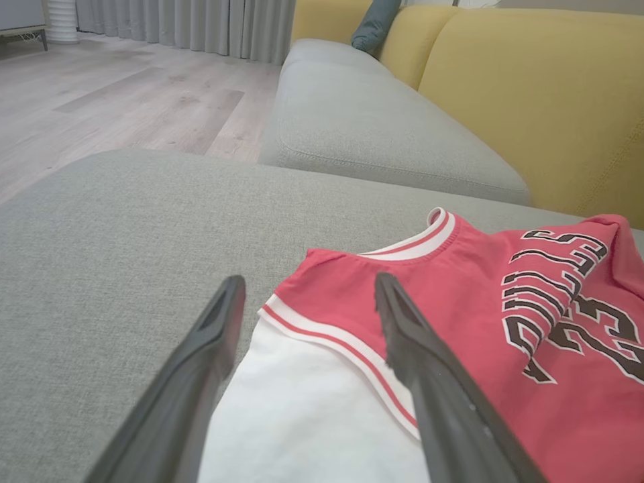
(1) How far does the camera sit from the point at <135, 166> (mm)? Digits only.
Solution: 371
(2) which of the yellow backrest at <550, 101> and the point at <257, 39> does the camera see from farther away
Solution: point at <257, 39>
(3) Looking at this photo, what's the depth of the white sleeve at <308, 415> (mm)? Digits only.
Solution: 166
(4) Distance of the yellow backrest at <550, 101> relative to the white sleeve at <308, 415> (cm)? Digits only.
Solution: 86.7
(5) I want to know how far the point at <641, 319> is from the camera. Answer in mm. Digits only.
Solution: 267
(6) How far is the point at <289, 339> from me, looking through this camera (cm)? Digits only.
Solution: 19.7
